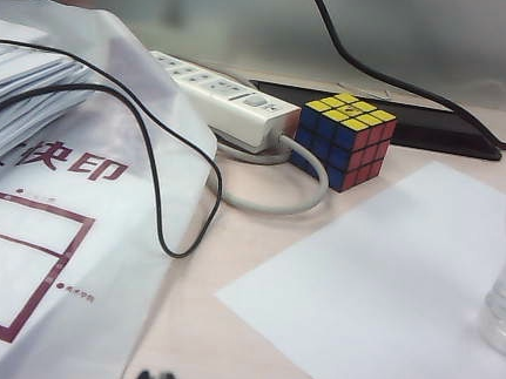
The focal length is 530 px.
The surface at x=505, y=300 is four centimetres above the tabletop.
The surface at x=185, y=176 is three centimetres above the tabletop.
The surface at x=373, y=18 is eight centimetres above the tabletop.
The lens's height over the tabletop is twenty-three centimetres.
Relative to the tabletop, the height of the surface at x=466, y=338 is zero centimetres.
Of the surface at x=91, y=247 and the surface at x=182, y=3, the surface at x=182, y=3 is higher.
